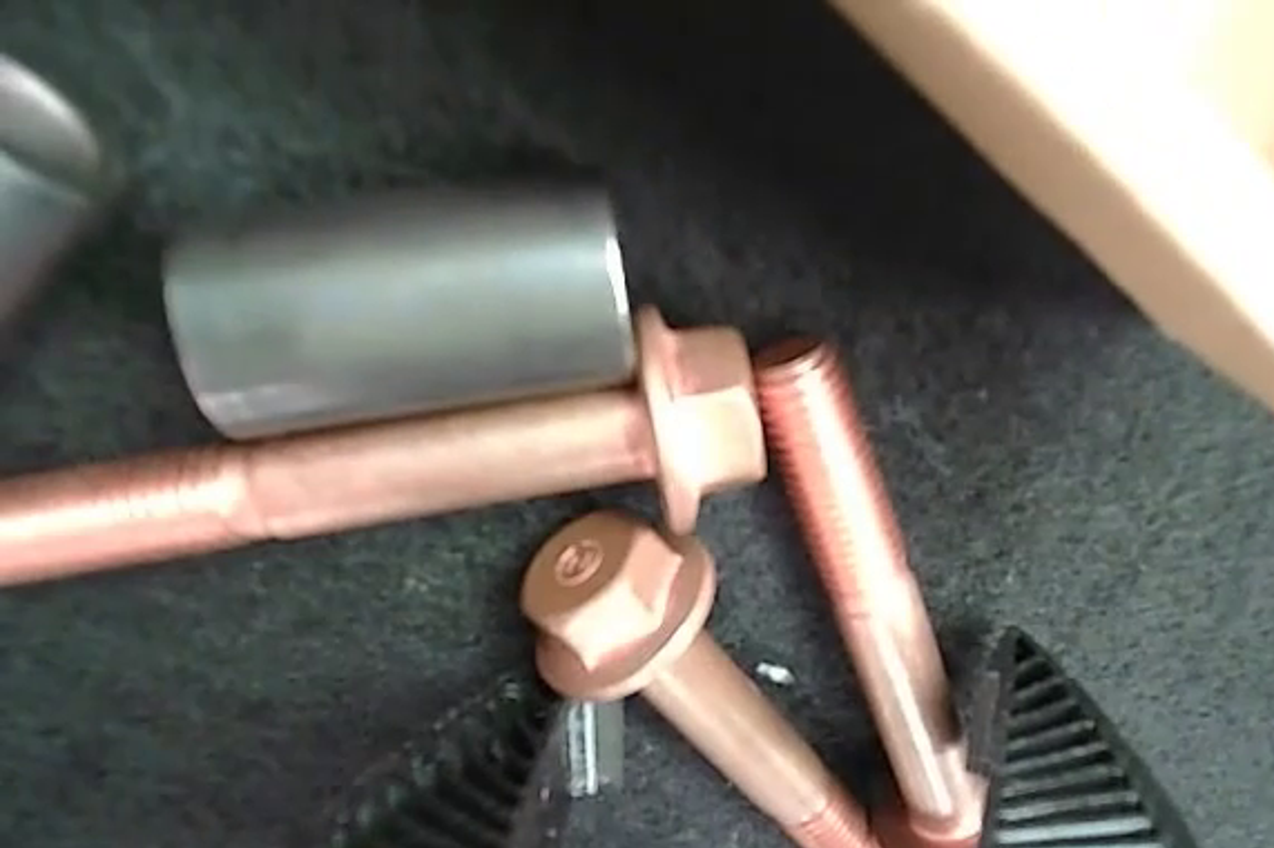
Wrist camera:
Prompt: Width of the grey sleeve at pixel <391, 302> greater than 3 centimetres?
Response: no

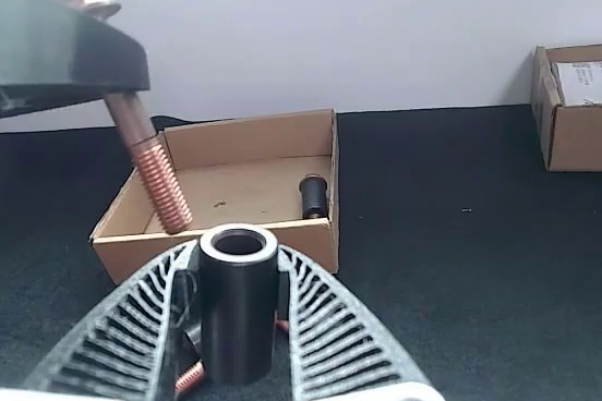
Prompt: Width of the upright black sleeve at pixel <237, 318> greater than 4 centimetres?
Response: no

